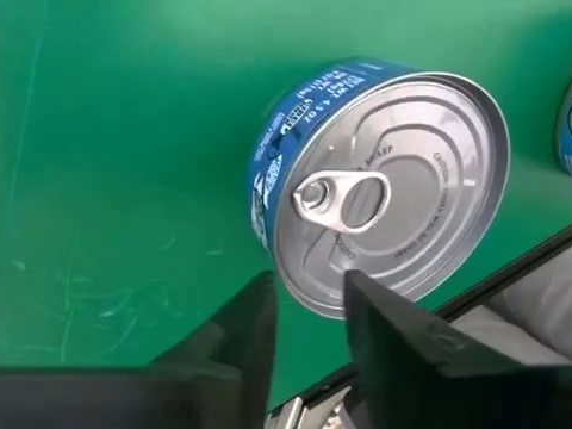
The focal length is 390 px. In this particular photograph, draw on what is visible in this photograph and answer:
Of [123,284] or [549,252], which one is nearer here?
[123,284]

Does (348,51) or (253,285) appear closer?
(253,285)

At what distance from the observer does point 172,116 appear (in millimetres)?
113

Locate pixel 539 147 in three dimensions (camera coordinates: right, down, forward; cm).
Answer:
(11.7, -3.1, 17.9)

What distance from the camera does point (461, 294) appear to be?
0.212m

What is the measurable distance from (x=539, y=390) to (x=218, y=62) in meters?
0.105

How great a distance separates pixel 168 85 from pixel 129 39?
0.049ft

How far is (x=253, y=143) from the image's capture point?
127mm

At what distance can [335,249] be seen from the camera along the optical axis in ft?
0.391

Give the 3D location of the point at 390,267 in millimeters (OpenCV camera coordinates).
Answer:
(35, 18, 132)

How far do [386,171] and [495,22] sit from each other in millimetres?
75

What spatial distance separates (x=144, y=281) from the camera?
136 millimetres

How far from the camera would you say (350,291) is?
0.089 metres

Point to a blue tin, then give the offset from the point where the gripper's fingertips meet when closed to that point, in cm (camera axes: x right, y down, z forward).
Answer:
(380,191), offset (2.0, -2.7, 0.4)

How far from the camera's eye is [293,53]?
11.7 cm

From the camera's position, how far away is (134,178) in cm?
11.8

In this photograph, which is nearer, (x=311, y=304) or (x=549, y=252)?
(x=311, y=304)
